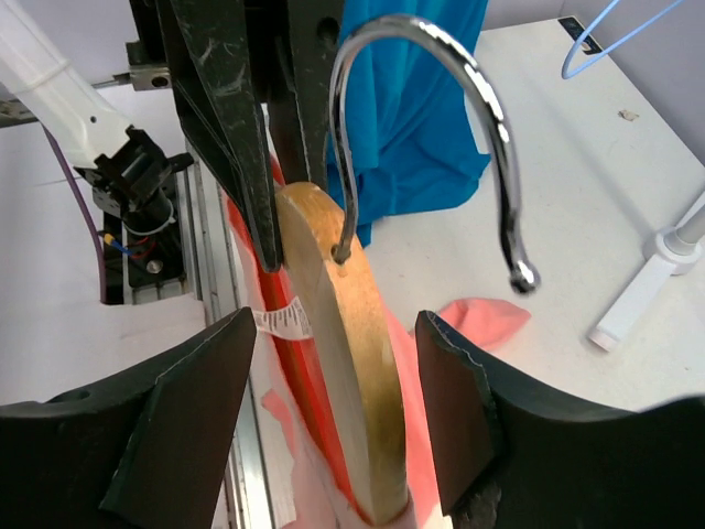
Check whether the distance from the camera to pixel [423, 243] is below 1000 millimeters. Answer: Yes
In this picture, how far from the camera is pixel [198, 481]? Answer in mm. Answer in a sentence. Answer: Measured from the camera, pixel [198, 481] is 100 millimeters away.
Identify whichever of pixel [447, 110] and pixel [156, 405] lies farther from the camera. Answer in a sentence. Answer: Of pixel [447, 110] and pixel [156, 405], the one with the larger depth is pixel [447, 110].
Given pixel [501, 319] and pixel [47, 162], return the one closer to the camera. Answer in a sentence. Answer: In the depth comparison of pixel [501, 319] and pixel [47, 162], the closer one is pixel [501, 319].
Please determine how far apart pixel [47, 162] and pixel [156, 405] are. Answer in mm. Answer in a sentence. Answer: Going straight from pixel [47, 162] to pixel [156, 405] covers 734 millimeters.
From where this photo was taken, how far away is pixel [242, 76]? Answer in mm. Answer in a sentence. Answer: Seen from the camera, pixel [242, 76] lies at a depth of 130 millimeters.
